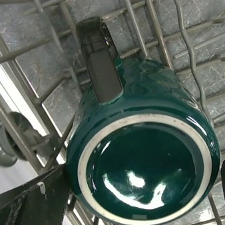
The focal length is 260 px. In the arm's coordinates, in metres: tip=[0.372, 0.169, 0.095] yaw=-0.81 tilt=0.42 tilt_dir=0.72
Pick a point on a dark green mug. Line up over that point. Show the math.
Dark green mug: pixel (143, 154)
Where the gripper would land: (146, 167)
Gap right in the picture ≈ -0.002 m
Gap up in the picture ≈ 0.017 m
Picture right, in the arm's axes = (cos(yaw), sin(yaw)) = (cos(-0.81), sin(-0.81)) = (0.689, -0.724)
Picture up, in the arm's axes = (-sin(yaw), cos(yaw)) = (0.724, 0.689)
Move = gap right × picture right + gap up × picture up = -0.002 × (0.689, -0.724) + 0.017 × (0.724, 0.689) = (0.011, 0.013) m
Target = tip + move = (0.372, 0.169) + (0.011, 0.013) = (0.383, 0.182) m
Distance to move = √(0.011² + 0.013²) = 0.017 m
Lined up already (within 0.02 m)? 0.017 < 0.02, so yes
